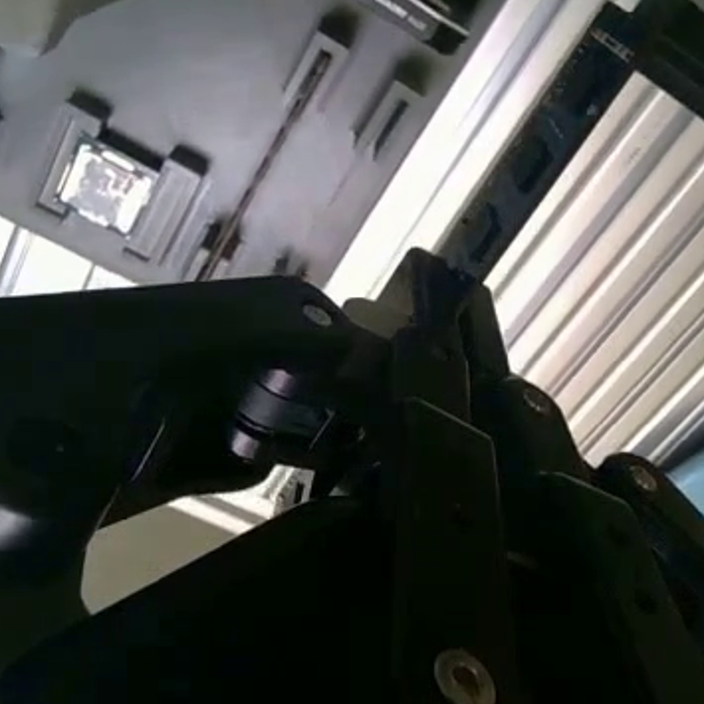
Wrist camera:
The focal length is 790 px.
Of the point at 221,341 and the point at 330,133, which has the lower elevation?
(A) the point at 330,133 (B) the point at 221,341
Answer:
(A)
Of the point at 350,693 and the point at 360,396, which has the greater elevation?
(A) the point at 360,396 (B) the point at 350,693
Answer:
(B)
